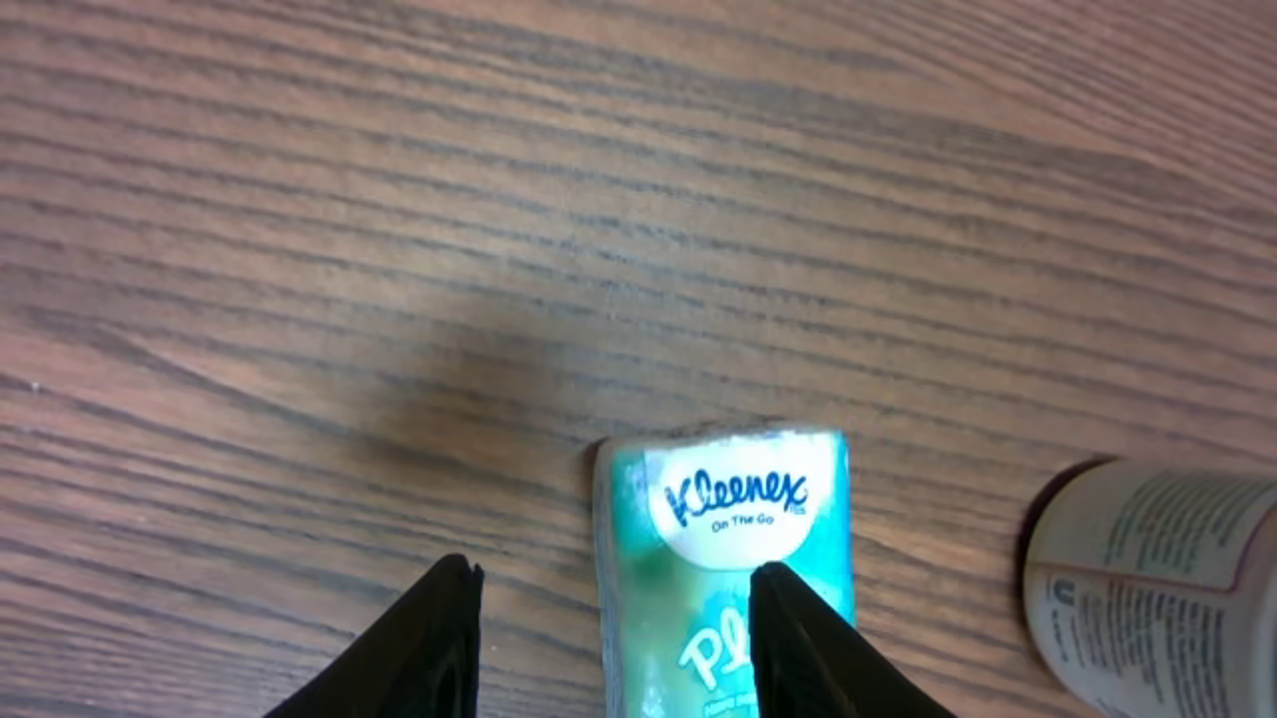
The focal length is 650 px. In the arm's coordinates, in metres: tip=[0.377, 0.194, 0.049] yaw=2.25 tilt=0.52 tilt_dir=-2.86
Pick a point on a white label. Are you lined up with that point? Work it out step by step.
White label: pixel (739, 489)
Going straight down, the gripper lands at: (593, 539)
Offset right in the picture ≈ 0.027 m
Offset up in the picture ≈ 0.010 m
Picture right, in the arm's axes = (cos(yaw), sin(yaw)) = (cos(2.25), sin(2.25)) = (-0.628, 0.778)
Picture up, in the arm's axes = (-sin(yaw), cos(yaw)) = (-0.778, -0.628)
Move = offset right · picture right + offset up · picture up = 0.027 · (-0.628, 0.778) + 0.010 · (-0.778, -0.628) = (-0.025, 0.015) m
Goal = tip + move = (0.377, 0.194) + (-0.025, 0.015) = (0.352, 0.209) m
Length of the move = √((-0.025)² + 0.015²) = 0.029 m
Lined up (within 0.02 m)? 0.029 ≥ 0.02, so no
